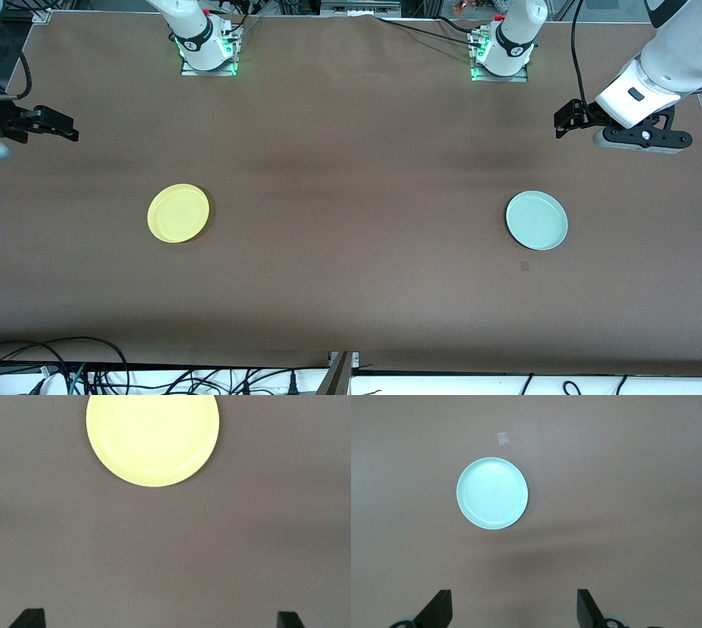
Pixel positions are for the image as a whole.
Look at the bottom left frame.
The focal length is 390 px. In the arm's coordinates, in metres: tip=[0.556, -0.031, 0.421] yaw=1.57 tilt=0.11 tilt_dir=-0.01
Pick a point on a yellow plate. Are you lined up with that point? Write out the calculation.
Yellow plate: at (153, 419)
Going straight down, the gripper lands at: (180, 454)
Error right in the image ≈ -0.038 m
Error up in the image ≈ 0.051 m
Image right, in the arm's axes = (cos(yaw), sin(yaw)) = (cos(1.57), sin(1.57)) = (0.001, 1.000)
Image up, in the arm's axes = (-sin(yaw), cos(yaw)) = (-1.000, 0.001)
Move = error right × image right + error up × image up = -0.038 × (0.001, 1.000) + 0.051 × (-1.000, 0.001) = (-0.051, -0.038) m
New position = tip + move = (0.556, -0.031) + (-0.051, -0.038) = (0.505, -0.069) m
Distance to move = √((-0.051)² + (-0.038)²) = 0.064 m
Lined up (within 0.02 m)? 0.064 ≥ 0.02, so no
